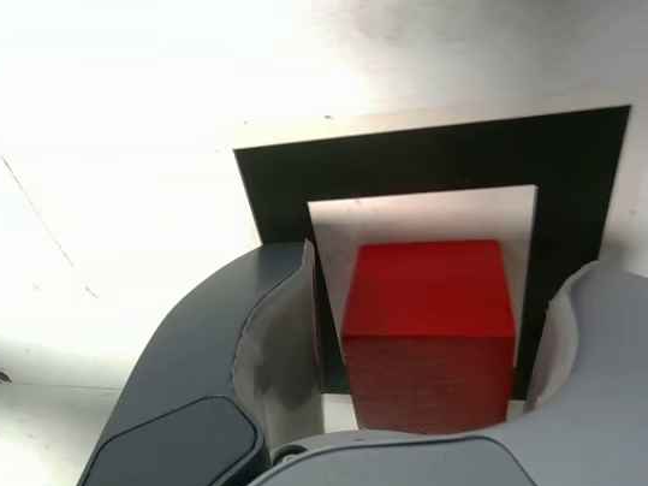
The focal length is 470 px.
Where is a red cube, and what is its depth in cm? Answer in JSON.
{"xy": [427, 319], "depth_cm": 11.3}
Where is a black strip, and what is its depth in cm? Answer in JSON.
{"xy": [566, 153], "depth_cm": 11.4}
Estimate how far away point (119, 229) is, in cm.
15.9
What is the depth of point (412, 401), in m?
0.121
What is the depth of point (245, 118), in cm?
12.5
